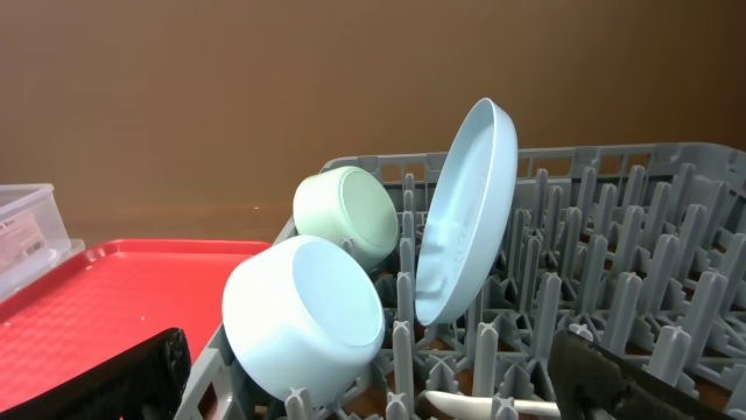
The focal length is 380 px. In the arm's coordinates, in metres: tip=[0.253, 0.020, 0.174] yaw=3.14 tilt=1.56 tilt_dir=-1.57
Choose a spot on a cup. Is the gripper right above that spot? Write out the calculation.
Cup: at (304, 324)
Going straight down, the gripper lands: below the picture
Error right in the picture ≈ -0.044 m
Error up in the picture ≈ 0.099 m
Picture right, in the arm's axes = (cos(yaw), sin(yaw)) = (cos(3.14), sin(3.14)) = (-1.000, 0.002)
Picture up, in the arm's axes = (-sin(yaw), cos(yaw)) = (-0.002, -1.000)
Move = error right × picture right + error up × picture up = -0.044 × (-1.000, 0.002) + 0.099 × (-0.002, -1.000) = (0.044, -0.099) m
Goal = tip + move = (0.253, 0.020) + (0.044, -0.099) = (0.297, -0.079) m
Length of the move = √(0.044² + (-0.099)²) = 0.108 m
Lined up (within 0.02 m)? 0.108 ≥ 0.02, so no
